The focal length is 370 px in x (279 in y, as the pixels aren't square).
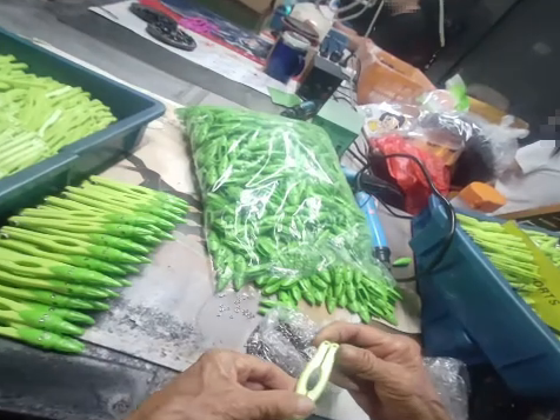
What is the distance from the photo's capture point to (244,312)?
366 mm

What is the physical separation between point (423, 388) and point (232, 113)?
51.1 centimetres

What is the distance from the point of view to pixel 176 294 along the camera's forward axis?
35.0 centimetres

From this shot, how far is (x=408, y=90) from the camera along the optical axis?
1805 mm

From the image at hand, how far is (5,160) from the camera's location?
341 millimetres

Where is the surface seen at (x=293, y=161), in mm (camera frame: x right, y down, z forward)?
(17, -83, 541)

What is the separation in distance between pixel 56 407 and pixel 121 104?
1.542ft

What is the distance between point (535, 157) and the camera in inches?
60.72

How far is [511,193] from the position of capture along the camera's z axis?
164.2 cm

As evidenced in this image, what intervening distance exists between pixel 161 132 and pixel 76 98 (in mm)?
146

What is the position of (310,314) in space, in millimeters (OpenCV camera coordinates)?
(36, 165, 416)

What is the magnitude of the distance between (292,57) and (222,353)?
1.136 m

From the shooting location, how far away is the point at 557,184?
1419mm

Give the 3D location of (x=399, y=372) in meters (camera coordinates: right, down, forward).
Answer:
(0.082, 0.146, 0.230)

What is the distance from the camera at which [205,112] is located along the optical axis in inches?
23.21

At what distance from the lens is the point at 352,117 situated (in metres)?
0.820
